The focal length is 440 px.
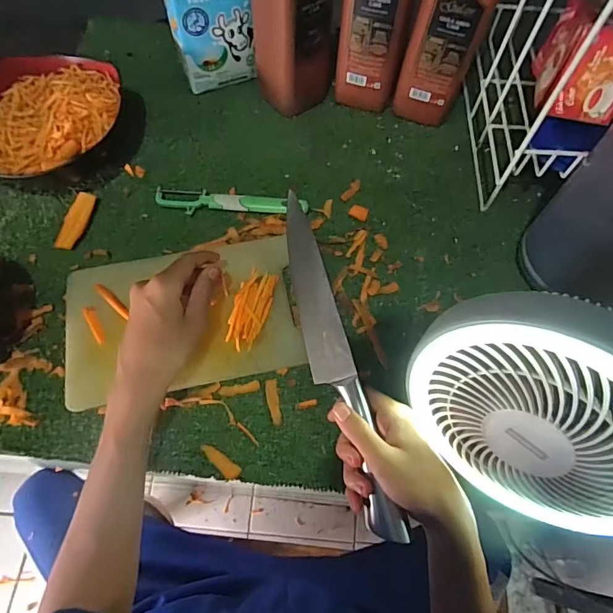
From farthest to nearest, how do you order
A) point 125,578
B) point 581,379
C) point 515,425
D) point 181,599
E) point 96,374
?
point 181,599 > point 96,374 > point 125,578 > point 515,425 > point 581,379

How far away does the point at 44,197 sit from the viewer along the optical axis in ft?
1.70

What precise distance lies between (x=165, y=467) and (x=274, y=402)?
11.1 centimetres

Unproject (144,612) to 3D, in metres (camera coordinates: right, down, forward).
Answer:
(-0.185, 0.350, 0.505)

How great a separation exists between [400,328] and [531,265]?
154mm

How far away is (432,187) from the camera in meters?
0.54

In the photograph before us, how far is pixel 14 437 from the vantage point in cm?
39.4

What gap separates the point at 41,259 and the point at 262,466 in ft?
1.07

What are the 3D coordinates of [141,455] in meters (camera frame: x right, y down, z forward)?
(-0.129, 0.117, 0.347)

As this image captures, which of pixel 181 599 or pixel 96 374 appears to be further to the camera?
pixel 181 599

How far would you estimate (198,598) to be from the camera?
532 millimetres

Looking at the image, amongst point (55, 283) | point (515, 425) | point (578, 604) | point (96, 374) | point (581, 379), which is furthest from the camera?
point (578, 604)

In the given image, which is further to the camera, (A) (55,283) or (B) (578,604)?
(B) (578,604)

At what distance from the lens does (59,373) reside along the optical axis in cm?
42.3

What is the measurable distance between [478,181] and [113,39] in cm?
56.2

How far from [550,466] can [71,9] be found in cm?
163.4

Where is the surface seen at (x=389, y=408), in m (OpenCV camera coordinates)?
(0.069, 0.085, 0.366)

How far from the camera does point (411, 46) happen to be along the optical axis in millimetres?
505

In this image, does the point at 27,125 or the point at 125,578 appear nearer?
the point at 125,578

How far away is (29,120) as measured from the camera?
0.50m

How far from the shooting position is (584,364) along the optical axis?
0.26 meters

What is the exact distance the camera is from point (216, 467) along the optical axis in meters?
0.39

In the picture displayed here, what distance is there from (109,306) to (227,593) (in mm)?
381
